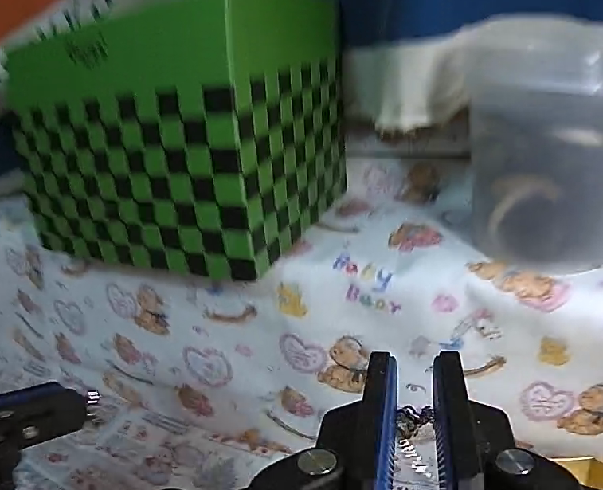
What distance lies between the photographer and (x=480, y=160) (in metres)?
0.22

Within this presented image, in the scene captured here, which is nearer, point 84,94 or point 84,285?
point 84,94

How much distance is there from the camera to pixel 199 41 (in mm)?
188

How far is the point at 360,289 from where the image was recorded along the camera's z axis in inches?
9.11

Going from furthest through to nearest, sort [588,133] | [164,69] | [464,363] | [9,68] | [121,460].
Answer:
[121,460] → [9,68] → [464,363] → [164,69] → [588,133]

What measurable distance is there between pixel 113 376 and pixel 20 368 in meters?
0.15

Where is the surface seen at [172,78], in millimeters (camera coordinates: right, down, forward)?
(-59, -71, 200)

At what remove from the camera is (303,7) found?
9.32 inches

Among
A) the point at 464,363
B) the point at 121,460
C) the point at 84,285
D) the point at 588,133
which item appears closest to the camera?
the point at 588,133

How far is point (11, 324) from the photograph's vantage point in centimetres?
40.3

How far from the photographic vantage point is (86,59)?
21.7 cm

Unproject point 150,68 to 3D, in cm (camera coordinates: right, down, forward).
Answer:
(-7.1, -7.7, 20.3)

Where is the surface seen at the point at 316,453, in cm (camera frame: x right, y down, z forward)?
(0.1, 3.7, 8.2)

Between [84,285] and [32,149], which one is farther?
[84,285]

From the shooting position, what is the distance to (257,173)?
219mm

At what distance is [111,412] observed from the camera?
13.94 inches

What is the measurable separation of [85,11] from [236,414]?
293mm

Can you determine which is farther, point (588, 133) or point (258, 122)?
point (258, 122)

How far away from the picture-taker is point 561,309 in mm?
189

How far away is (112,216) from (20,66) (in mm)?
110

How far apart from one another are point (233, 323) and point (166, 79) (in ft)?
0.46

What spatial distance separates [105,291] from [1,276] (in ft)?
0.49

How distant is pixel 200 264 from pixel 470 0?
0.18 metres
